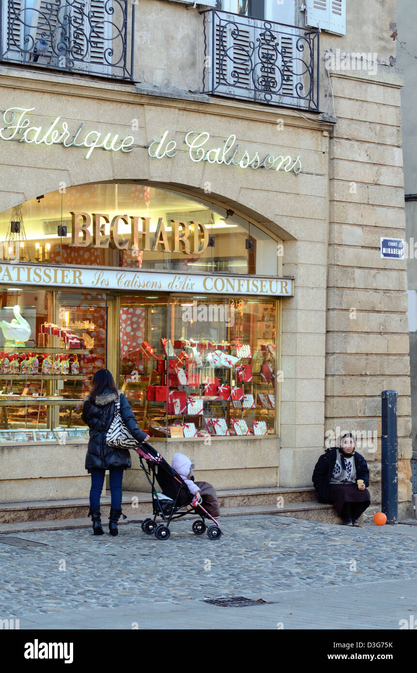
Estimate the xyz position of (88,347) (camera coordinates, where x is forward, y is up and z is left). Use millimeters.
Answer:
(12688, -138, 1512)

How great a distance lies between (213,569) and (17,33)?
21.2 ft

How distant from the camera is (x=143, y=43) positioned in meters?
12.4

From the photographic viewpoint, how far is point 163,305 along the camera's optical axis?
13.0 m

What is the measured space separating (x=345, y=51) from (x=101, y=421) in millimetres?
6775

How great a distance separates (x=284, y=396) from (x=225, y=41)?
4.78 m

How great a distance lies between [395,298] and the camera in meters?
14.4

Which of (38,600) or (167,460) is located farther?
(167,460)

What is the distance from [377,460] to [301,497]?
147cm

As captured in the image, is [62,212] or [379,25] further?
[379,25]

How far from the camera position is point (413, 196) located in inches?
706

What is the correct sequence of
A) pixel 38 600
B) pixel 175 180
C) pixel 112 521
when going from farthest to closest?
pixel 175 180 → pixel 112 521 → pixel 38 600

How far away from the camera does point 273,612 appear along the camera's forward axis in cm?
756

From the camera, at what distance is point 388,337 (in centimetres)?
1437

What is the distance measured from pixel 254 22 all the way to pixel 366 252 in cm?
350

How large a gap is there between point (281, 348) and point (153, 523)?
12.9ft

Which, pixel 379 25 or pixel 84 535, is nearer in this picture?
pixel 84 535

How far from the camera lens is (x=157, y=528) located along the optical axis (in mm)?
10516

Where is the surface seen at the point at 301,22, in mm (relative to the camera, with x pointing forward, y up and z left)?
(13859, 4330, -1277)

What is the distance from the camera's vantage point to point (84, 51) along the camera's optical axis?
12.0 meters

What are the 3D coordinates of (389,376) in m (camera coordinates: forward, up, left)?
(14.37, -0.58, -2.59)

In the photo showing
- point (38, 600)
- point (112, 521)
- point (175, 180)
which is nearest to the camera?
point (38, 600)
